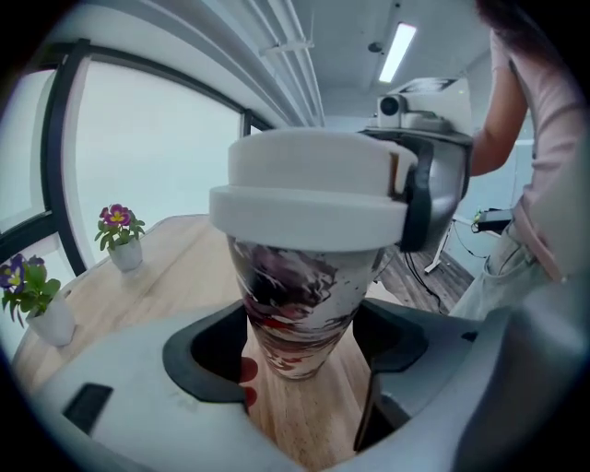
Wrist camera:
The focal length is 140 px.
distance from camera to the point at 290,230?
2.2 in
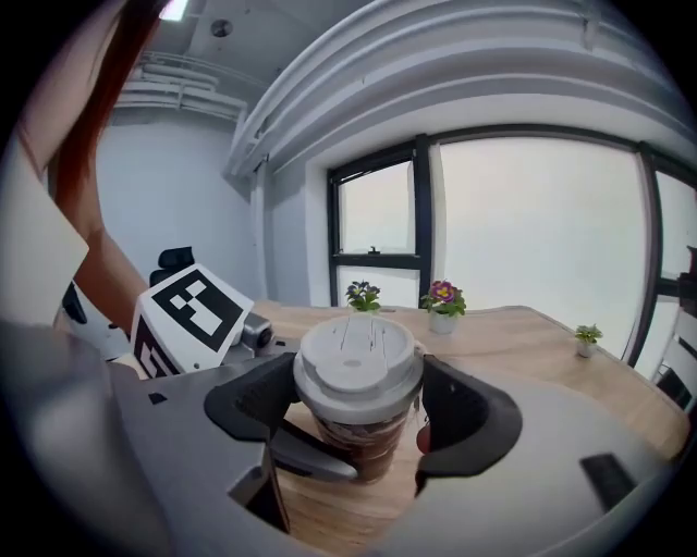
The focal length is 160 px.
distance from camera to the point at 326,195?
58.2 in
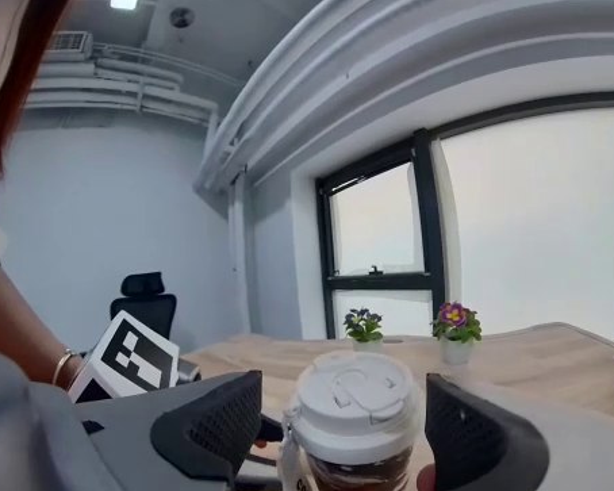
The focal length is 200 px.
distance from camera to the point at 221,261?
86.0 in
